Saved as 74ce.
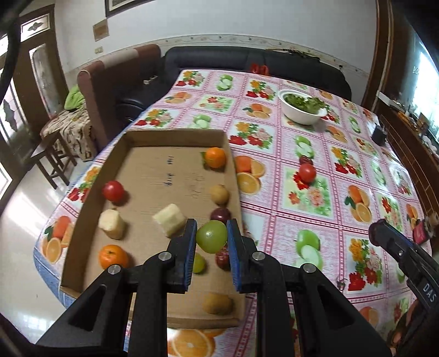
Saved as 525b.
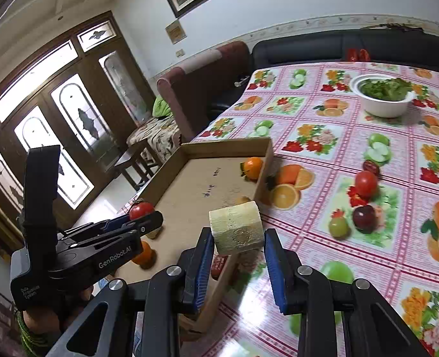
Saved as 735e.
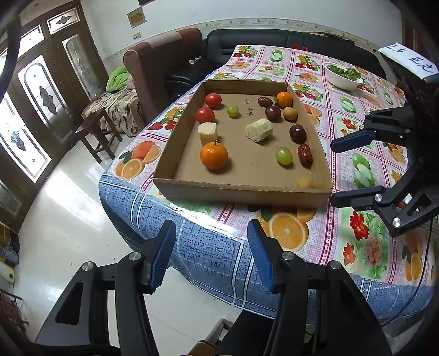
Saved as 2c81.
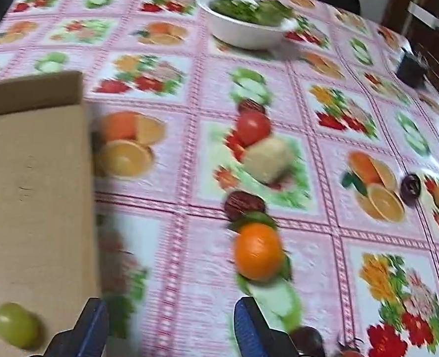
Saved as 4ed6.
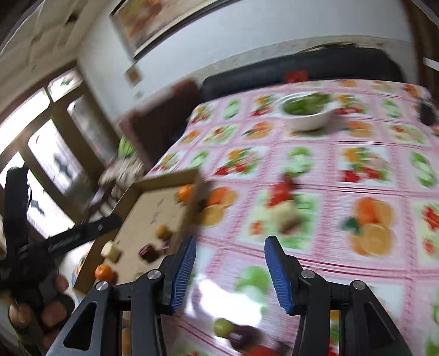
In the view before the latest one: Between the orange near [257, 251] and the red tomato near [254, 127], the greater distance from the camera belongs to the red tomato.
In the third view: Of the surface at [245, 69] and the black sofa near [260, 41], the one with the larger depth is the black sofa near [260, 41].
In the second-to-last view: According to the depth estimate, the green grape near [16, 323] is 117 mm from the camera.
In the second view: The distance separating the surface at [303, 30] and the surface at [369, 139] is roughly 1600 mm.
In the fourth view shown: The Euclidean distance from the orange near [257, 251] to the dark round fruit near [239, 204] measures 45 mm.
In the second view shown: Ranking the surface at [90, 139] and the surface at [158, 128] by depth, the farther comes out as the surface at [90, 139].
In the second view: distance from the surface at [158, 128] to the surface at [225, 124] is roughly 1869 mm
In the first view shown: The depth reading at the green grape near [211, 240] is 109 mm.
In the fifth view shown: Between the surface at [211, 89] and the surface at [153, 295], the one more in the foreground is the surface at [153, 295].
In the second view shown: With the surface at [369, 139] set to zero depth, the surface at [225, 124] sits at 241 mm.
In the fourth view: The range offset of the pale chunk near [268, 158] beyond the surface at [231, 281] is 51 mm.
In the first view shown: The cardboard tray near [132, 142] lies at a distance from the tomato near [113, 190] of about 137 mm.
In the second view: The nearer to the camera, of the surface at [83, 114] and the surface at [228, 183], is the surface at [228, 183].
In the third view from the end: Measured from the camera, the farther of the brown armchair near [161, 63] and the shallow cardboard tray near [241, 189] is the brown armchair.
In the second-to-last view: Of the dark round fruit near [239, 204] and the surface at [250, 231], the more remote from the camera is the dark round fruit near [239, 204].
